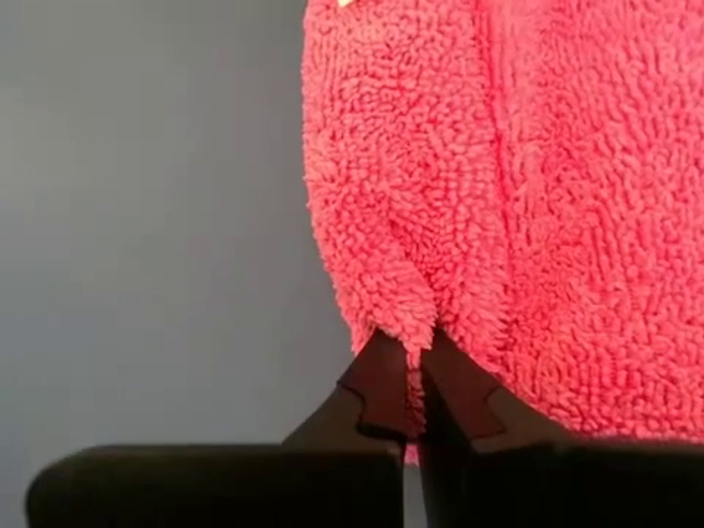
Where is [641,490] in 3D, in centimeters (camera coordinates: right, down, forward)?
(2.1, 1.6, 3.4)

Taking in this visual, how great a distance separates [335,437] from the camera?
58mm

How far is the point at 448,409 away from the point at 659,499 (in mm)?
35

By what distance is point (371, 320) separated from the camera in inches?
3.75

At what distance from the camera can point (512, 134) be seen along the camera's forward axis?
0.127m

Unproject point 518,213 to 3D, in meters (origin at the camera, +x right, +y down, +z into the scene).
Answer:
(0.044, -0.013, 0.125)

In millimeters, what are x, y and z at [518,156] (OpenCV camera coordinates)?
(45, -29, 127)

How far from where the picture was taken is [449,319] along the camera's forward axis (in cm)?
10.9

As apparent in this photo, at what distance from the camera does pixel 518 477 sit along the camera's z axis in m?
0.047

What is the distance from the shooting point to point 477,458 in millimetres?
57

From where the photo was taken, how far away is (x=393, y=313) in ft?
0.307

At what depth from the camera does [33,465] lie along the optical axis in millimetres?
185

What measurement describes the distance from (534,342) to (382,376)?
5.8cm

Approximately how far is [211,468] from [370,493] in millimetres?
11

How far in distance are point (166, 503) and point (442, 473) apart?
49 millimetres

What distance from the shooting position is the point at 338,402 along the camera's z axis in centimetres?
6.8
